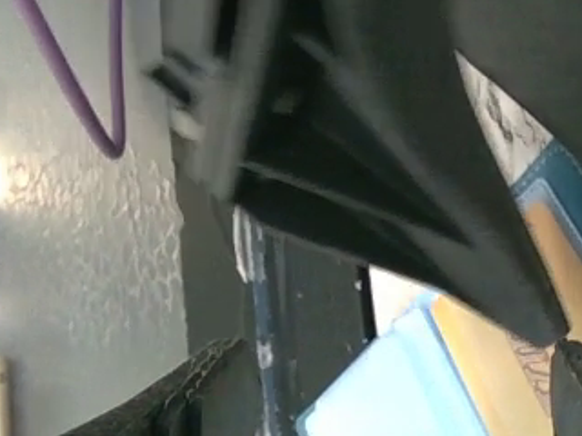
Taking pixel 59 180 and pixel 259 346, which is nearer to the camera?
pixel 259 346

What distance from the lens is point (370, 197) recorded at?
0.152 m

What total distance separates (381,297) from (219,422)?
15.7 cm

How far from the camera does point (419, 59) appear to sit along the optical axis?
118 mm

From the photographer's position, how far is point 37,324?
22.09 inches

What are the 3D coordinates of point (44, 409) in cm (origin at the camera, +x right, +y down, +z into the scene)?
(-15.7, 12.5, 54.1)

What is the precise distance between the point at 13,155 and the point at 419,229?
0.514 metres

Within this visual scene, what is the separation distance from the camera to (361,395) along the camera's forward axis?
26.1 cm

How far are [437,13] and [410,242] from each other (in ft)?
0.207

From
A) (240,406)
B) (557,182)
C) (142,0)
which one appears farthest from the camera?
(142,0)

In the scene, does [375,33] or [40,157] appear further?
[40,157]

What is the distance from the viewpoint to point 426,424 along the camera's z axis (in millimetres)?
237

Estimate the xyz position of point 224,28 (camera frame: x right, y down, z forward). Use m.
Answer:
(-0.010, -0.030, 0.131)

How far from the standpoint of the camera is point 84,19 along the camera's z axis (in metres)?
0.513

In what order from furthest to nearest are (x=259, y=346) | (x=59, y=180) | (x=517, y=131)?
(x=59, y=180) > (x=259, y=346) > (x=517, y=131)

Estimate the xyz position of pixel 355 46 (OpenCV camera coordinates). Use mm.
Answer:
(9, -23, 108)

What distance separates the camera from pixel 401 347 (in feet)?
0.815

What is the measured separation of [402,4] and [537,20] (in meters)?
0.072

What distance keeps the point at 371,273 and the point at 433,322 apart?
45 millimetres

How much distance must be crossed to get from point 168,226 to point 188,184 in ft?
0.090

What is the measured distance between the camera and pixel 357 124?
147 mm

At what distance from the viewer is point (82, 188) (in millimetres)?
502

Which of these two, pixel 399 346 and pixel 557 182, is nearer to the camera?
pixel 557 182
